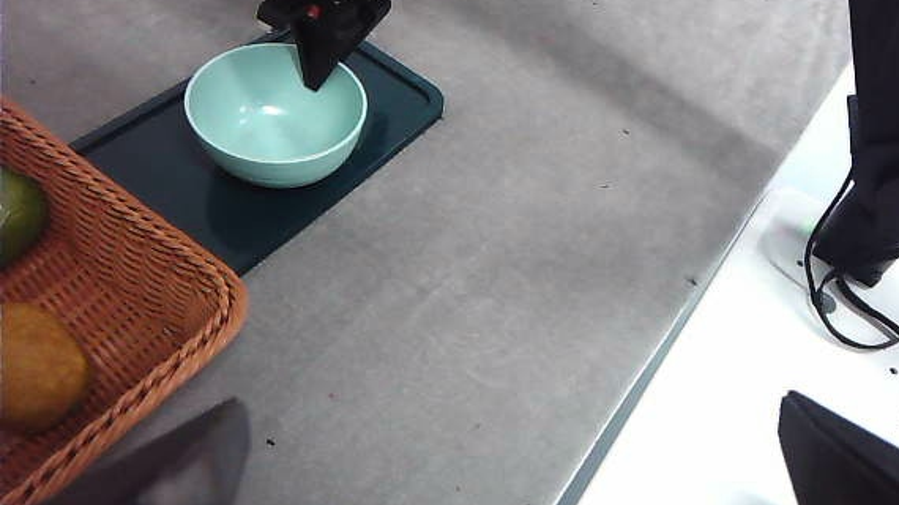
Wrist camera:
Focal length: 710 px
Measured across, the bowl at x=278, y=134 comes to 121 mm.
